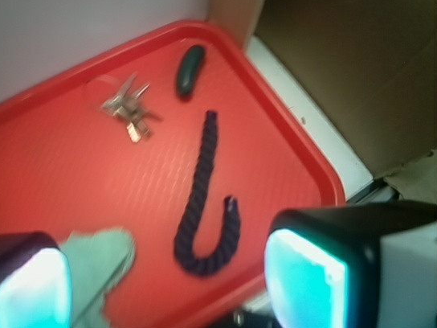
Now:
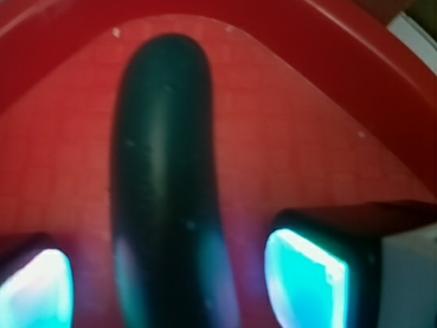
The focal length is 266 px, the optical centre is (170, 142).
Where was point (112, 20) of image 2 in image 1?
[182, 36]
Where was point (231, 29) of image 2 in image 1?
[210, 44]
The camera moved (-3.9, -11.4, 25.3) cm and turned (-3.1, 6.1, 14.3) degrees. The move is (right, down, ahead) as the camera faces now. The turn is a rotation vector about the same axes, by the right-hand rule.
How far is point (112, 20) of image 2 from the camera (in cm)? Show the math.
Same point in image 1: (182, 36)
Lens distortion: small
Corrected for the turn = (182, 36) rotated by (3.1, -6.1, -14.3) degrees = (125, 22)
Shift in x = 125 - 112 = 13 px
Pixels from centre = 125 - 170 = -45 px
Depth = (focal length × move right - pixels from centre × move ahead) / shift = (266 × (-3.9) - (-45) × 25.3) / 13 = (-1037.4 - (-1138.5)) / 13 = 101.1 / 13 = 7.8 cm
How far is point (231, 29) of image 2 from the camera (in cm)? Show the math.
Same point in image 1: (210, 44)
Lens distortion: small
Corrected for the turn = (210, 44) rotated by (3.1, -6.1, -14.3) degrees = (155, 25)
Shift in x = 155 - 231 = -76 px
Pixels from centre = 155 - 170 = -15 px
Depth = (focal length × move right - pixels from centre × move ahead) / shift = (266 × (-3.9) - (-15) × 25.3) / (-76) = (-1037.4 - (-379.5)) / (-76) = -657.9 / (-76) = 8.7 cm
